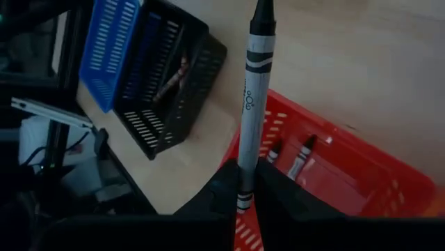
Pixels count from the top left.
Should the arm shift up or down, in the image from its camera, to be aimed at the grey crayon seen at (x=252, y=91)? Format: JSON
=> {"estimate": "up"}
